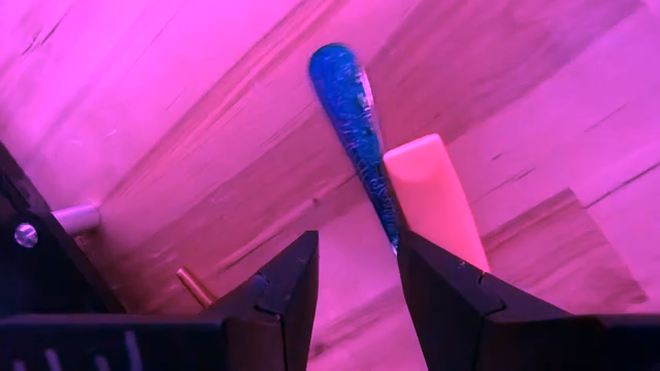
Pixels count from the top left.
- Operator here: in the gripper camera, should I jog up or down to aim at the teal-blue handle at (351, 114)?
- Up.
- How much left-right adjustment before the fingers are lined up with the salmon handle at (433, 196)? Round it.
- 0.02 metres right.
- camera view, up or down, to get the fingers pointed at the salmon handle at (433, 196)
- Up.
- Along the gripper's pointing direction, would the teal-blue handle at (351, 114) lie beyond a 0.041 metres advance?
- Nope.
